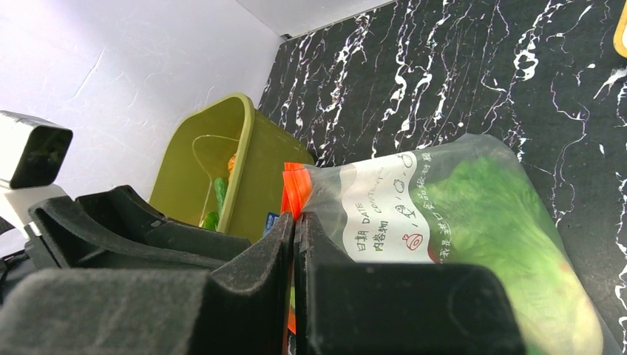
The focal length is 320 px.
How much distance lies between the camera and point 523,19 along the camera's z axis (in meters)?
0.398

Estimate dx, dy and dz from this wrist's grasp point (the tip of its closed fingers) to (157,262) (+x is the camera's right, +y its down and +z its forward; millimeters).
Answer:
(-83, 31, 37)

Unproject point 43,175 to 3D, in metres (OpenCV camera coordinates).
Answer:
(-0.177, -0.003, 0.207)

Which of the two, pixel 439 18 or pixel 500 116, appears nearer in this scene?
pixel 500 116

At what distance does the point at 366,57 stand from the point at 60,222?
20.75 inches

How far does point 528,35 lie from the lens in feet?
1.269

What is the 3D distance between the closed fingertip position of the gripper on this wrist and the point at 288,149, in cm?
36.7

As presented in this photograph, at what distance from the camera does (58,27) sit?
0.540 meters

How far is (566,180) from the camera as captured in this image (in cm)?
31.1

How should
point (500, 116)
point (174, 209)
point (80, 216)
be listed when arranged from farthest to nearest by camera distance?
point (174, 209) → point (500, 116) → point (80, 216)

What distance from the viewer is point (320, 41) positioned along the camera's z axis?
27.37 inches

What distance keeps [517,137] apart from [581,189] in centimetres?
8.4

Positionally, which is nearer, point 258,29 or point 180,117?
point 180,117

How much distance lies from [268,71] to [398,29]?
1.285ft

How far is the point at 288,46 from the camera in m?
0.783

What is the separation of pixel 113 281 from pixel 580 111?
42.1cm

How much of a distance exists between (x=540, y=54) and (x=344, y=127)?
0.283 meters

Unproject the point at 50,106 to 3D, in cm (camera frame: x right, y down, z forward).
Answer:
(-45.0, -12.8, 54.2)

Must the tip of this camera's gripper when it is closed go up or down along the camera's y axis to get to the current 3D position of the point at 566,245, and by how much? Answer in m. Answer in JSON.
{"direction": "down", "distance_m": 0.043}

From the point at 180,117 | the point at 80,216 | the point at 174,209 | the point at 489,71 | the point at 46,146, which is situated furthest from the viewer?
the point at 180,117

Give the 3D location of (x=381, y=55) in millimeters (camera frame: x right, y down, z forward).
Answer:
(116, -217, 551)

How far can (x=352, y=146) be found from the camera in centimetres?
52.4

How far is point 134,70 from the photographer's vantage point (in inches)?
24.46

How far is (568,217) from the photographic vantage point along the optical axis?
0.300 meters

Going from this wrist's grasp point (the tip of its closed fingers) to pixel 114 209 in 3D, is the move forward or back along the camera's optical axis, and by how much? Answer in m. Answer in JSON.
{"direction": "forward", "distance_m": 0.089}

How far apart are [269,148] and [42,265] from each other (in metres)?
0.325

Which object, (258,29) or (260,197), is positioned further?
(258,29)
